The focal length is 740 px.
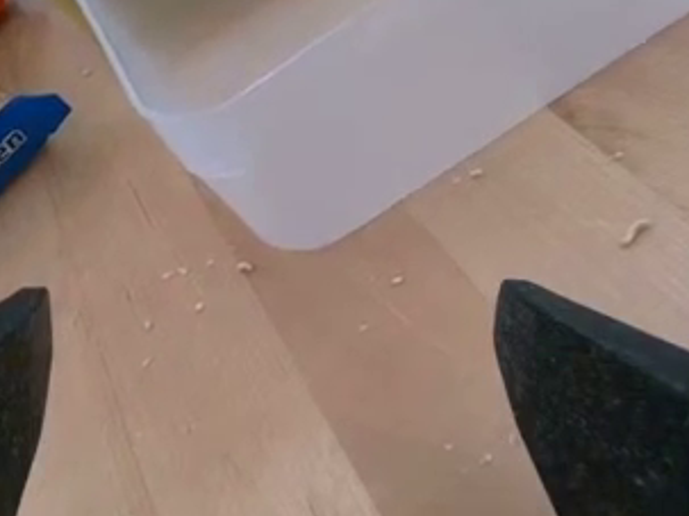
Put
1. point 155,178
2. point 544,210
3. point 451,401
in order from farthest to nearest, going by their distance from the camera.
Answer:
point 155,178
point 544,210
point 451,401

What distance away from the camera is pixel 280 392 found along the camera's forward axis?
0.604ft

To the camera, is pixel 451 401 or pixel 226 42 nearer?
pixel 451 401

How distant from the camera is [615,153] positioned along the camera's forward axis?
19.4cm

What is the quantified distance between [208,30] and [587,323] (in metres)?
0.207

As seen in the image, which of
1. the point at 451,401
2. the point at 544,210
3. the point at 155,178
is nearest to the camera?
the point at 451,401

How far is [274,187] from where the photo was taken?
0.586 feet

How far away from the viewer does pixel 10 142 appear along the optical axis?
0.246m

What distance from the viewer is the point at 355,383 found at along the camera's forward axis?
0.180m

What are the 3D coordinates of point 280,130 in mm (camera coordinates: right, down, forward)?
(-15, -29, 166)

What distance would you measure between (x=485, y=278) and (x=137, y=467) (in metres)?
0.097

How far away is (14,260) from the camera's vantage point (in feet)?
0.780

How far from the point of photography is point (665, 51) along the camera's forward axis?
0.676ft

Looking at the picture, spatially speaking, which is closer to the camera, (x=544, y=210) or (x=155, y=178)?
(x=544, y=210)

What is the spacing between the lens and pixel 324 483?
0.169 m

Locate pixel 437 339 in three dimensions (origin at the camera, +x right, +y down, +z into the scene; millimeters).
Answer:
(21, 19, 180)

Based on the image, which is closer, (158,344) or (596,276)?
(596,276)

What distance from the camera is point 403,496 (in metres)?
0.163

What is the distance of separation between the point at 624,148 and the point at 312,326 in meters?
0.088

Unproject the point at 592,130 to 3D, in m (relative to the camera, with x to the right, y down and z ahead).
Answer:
(0.062, -0.033, 0.199)

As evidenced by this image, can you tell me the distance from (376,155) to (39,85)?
0.579ft

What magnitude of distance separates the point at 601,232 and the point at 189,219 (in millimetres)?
113

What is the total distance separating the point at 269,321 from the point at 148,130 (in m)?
0.097
